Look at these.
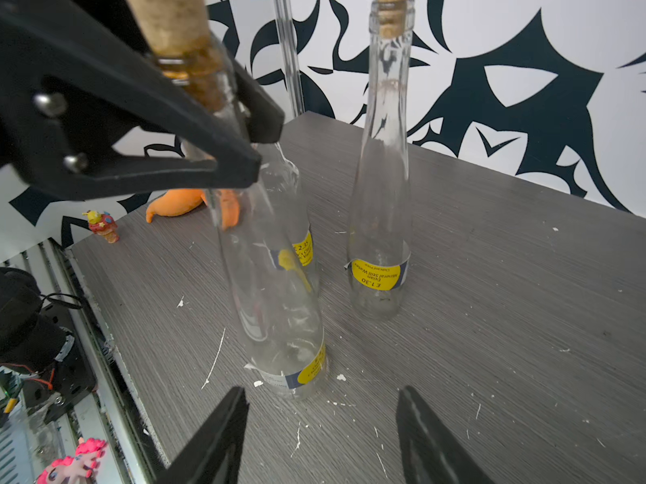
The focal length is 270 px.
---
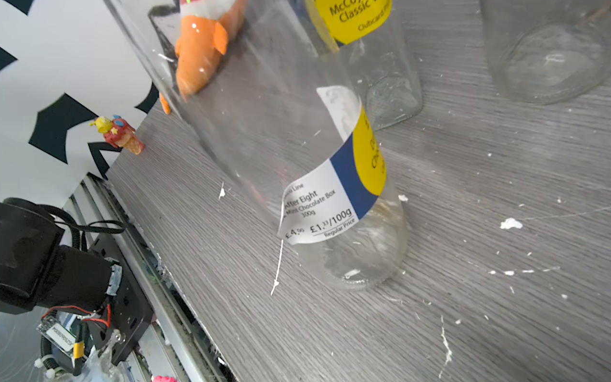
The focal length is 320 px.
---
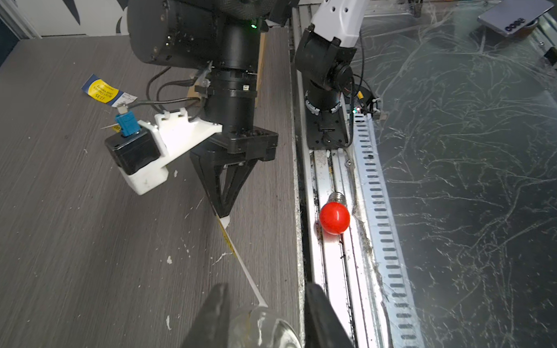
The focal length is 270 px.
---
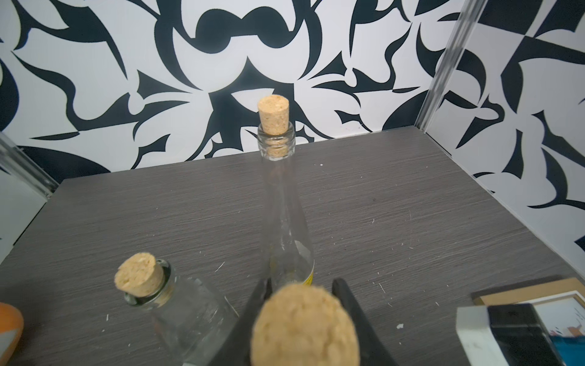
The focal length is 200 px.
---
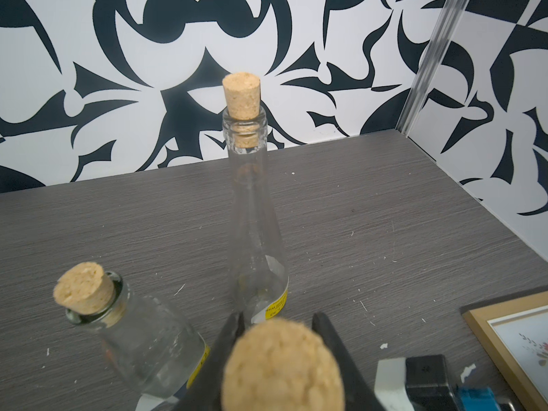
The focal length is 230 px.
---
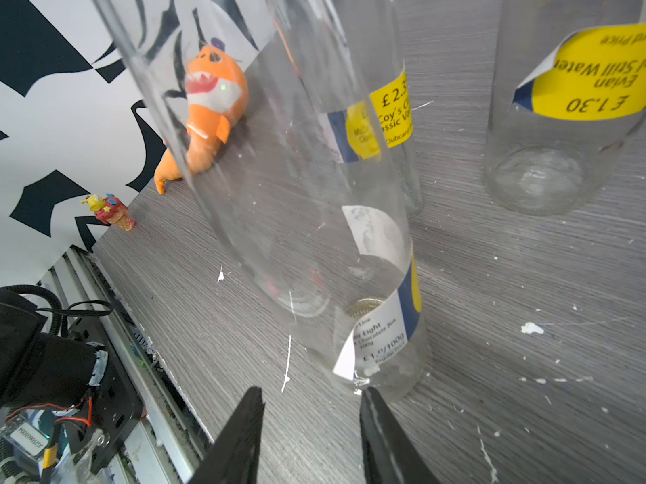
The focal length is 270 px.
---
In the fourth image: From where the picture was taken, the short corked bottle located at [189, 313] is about 172 mm away.
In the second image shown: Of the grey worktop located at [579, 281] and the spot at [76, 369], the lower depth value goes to the grey worktop located at [579, 281].
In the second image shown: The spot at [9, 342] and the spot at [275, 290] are 487 mm apart.
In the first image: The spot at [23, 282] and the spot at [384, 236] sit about 435 mm from each other.
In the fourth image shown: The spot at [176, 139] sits 588 mm from the camera.
